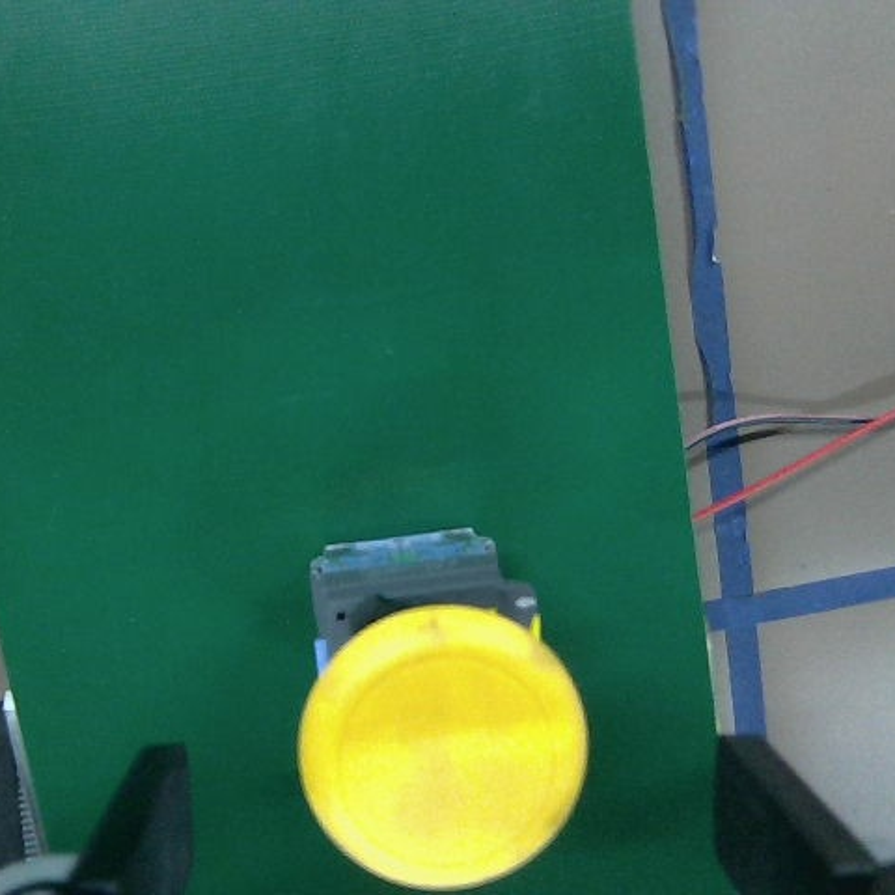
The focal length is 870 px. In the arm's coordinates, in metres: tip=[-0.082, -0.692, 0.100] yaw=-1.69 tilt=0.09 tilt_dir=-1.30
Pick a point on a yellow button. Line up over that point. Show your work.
Yellow button: pixel (442, 737)
Going straight down, the gripper lands at: (446, 759)
Gap right in the picture: about -0.002 m
Gap up in the picture: about 0.011 m
Picture right, in the arm's axes = (cos(yaw), sin(yaw)) = (cos(-1.69), sin(-1.69)) = (-0.119, -0.993)
Picture up, in the arm's axes = (-sin(yaw), cos(yaw)) = (0.993, -0.119)
Move = gap right * picture right + gap up * picture up = -0.002 * (-0.119, -0.993) + 0.011 * (0.993, -0.119) = (0.011, 0.001) m
New position = tip + move = (-0.082, -0.692) + (0.011, 0.001) = (-0.071, -0.691) m
Distance to move = sqrt(0.011^2 + 0.001^2) = 0.011 m
Lined up to begin with (within 0.02 m)? 0.011 < 0.02, so yes
